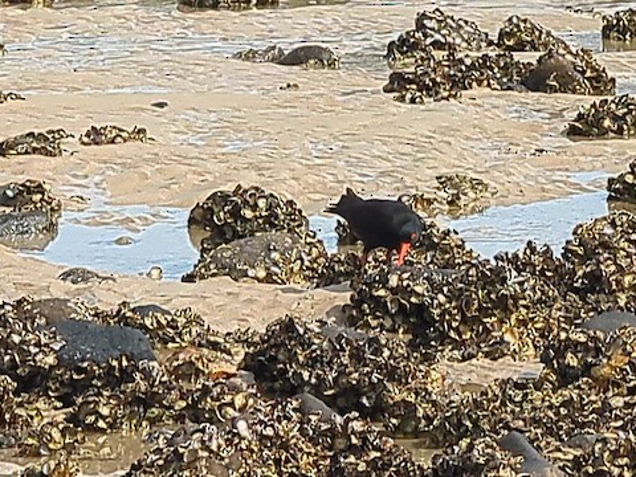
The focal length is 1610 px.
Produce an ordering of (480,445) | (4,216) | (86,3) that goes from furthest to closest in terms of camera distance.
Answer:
(86,3) > (4,216) > (480,445)

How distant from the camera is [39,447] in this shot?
6751mm

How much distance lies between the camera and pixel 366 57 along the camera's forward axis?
2052 centimetres

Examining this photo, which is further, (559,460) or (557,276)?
(557,276)

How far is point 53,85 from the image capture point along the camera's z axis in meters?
17.8

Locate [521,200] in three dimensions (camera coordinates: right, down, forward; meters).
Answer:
(1.56, -0.29, 12.31)

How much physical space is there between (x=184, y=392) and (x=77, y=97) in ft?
33.5

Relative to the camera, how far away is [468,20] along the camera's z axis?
22781 mm

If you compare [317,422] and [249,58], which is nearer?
[317,422]

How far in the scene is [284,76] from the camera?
18.5m

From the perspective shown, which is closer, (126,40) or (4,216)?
(4,216)

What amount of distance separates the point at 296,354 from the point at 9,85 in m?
11.1

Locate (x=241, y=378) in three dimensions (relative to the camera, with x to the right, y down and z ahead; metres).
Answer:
(-0.36, 0.66, 7.65)

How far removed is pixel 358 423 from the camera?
6.30m

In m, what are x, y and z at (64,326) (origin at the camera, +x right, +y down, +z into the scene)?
(-1.22, 0.42, 7.76)

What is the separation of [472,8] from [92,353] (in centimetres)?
1815

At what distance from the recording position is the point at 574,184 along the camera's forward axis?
12.9 m

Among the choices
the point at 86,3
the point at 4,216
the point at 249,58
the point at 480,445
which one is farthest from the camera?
the point at 86,3

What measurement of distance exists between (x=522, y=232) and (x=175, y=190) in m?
2.94

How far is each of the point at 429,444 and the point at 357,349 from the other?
684 millimetres

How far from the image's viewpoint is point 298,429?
6272mm

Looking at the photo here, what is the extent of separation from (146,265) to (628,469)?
516 cm

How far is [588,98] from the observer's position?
16.7 metres
